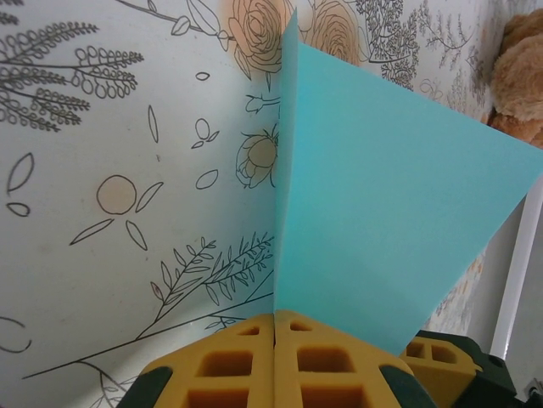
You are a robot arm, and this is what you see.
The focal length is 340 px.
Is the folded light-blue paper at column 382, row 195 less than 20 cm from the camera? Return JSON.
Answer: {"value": true}
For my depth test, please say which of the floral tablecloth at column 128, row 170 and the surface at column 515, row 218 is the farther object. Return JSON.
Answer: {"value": "surface at column 515, row 218"}
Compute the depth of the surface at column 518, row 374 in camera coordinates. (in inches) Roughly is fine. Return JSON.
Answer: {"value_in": 25}
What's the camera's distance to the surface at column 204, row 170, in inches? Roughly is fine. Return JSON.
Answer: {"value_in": 4}
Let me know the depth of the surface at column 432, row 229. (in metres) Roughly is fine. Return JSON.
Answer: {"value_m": 0.10}
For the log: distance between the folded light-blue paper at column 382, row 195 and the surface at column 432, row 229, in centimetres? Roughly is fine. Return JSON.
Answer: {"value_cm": 2}
